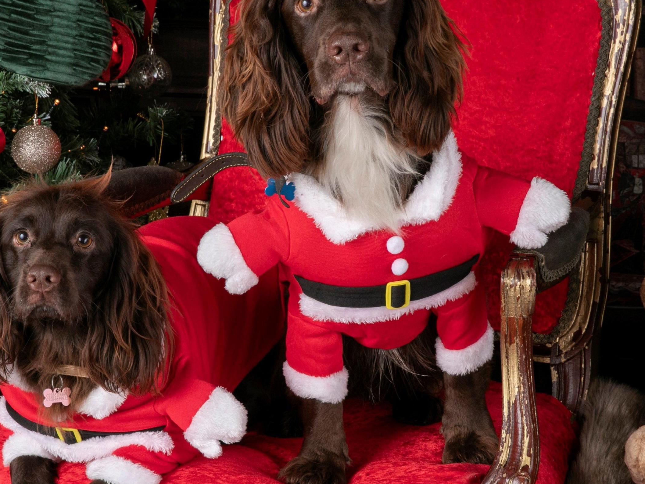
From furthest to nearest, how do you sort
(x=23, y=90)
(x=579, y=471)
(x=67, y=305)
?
(x=23, y=90)
(x=579, y=471)
(x=67, y=305)

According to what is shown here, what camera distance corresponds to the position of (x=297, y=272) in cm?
162

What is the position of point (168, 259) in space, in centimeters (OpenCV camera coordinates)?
(-30, 3, 173)

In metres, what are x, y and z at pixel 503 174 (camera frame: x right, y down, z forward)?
(0.34, -0.13, 1.66)

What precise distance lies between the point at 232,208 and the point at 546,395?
3.03 ft

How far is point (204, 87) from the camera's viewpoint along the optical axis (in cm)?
325

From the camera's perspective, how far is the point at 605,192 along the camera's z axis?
1.99 metres

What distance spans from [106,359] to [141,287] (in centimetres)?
13

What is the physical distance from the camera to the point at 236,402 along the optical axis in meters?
1.56

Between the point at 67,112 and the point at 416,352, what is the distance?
1.23 m

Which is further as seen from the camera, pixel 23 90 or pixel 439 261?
pixel 23 90

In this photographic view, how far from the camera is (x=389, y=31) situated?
1.50 m

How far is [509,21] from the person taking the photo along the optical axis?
207 cm

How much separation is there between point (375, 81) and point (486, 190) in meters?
0.33

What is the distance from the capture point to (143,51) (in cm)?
297

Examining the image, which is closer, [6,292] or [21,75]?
[6,292]

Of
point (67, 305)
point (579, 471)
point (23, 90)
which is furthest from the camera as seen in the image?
point (23, 90)

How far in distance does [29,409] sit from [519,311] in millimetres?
886

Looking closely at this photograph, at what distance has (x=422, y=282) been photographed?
1587 millimetres

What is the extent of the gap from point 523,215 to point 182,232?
2.42 ft

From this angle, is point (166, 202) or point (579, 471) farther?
point (166, 202)

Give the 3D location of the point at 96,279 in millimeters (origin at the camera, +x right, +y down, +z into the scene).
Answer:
(-381, 64, 1486)

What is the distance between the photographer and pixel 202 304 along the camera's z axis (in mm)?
1691
